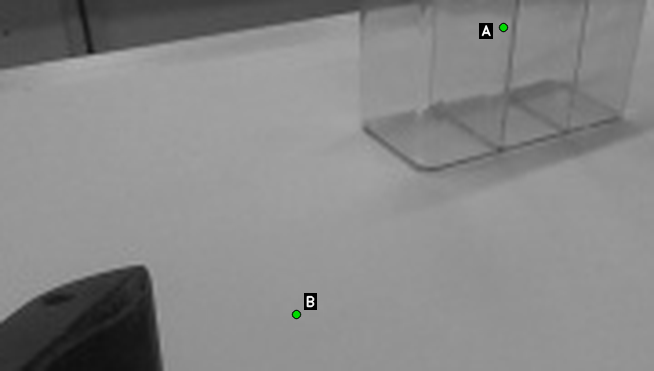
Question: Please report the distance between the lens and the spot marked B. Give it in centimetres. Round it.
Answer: 26

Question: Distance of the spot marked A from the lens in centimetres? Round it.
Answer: 32

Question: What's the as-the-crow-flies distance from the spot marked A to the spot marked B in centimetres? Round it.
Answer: 15

